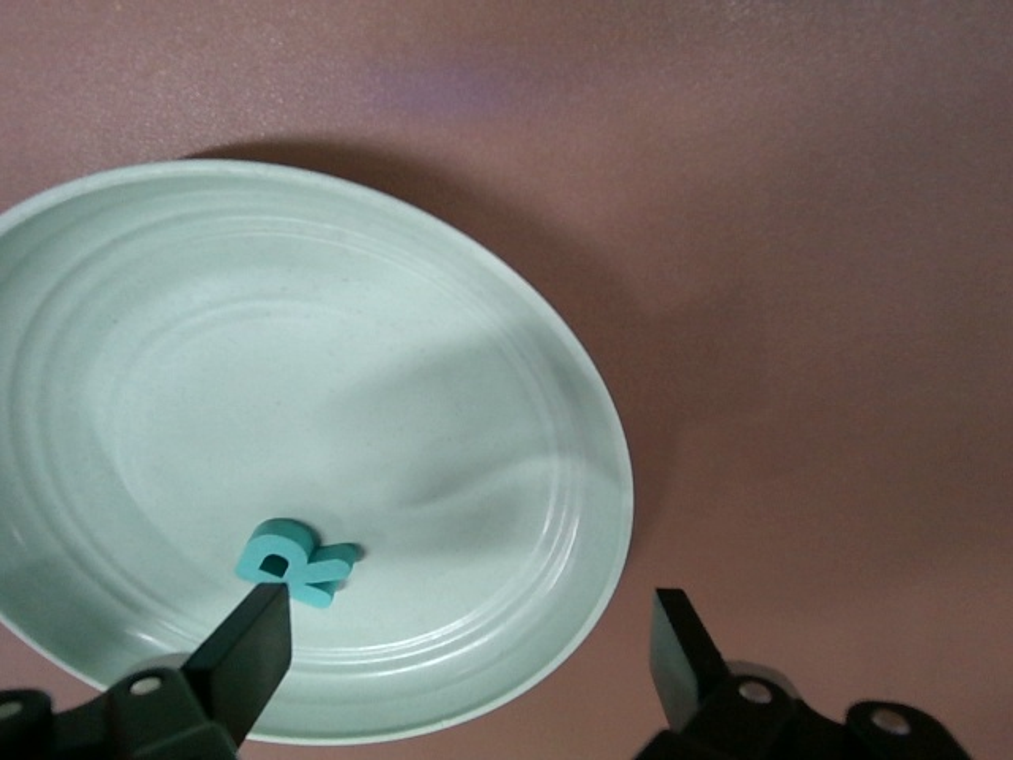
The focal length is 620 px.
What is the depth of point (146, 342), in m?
0.173
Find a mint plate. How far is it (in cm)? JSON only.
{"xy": [143, 317], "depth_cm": 16.9}
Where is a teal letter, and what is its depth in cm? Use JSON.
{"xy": [287, 566], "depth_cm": 20.5}
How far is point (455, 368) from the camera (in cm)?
17.7
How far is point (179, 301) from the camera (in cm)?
16.7
